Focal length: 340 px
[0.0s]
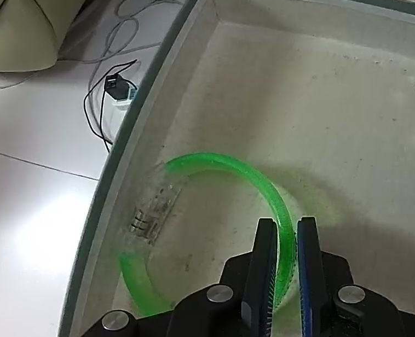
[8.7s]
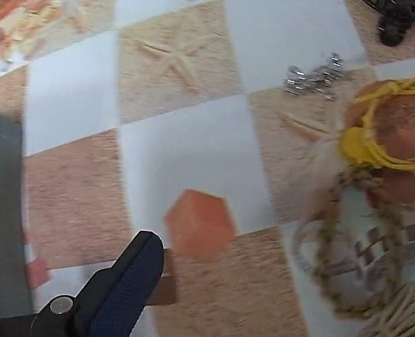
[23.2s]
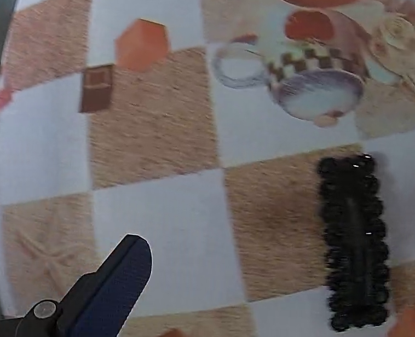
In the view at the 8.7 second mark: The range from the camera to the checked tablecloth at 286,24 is 16.4 cm.
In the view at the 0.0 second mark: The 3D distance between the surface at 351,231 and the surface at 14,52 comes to 91.8 cm.
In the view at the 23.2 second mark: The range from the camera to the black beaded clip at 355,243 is 13.3 cm.
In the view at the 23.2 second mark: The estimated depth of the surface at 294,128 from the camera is 15.2 cm.
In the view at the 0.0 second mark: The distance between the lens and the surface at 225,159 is 14.3 cm.
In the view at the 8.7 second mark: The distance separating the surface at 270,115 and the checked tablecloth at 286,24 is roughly 5.3 cm.
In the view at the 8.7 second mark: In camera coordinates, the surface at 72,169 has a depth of 17.0 cm.
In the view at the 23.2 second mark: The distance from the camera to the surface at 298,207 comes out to 14.6 cm.
